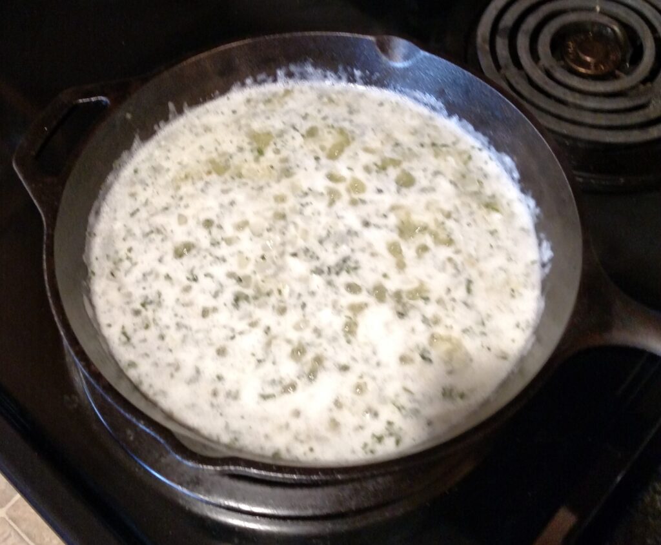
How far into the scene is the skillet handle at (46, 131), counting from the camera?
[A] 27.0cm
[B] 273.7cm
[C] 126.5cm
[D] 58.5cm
D

